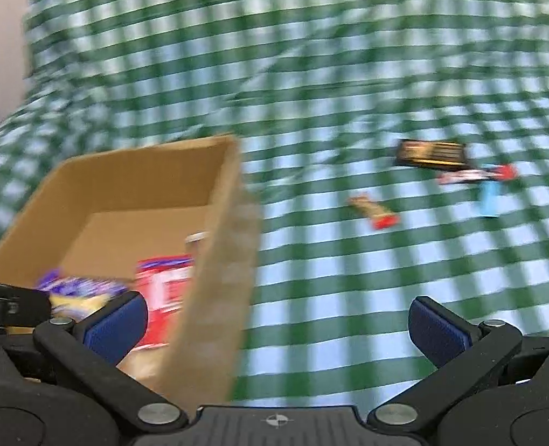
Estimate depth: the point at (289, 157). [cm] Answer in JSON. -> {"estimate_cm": 62.9}
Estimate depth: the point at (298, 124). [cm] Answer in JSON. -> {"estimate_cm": 66.7}
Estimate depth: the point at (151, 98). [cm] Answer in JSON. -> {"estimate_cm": 74.3}
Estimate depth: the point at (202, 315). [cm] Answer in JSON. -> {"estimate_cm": 32.7}
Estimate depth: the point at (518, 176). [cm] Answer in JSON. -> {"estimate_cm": 47.6}
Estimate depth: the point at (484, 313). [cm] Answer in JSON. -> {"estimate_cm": 35.4}
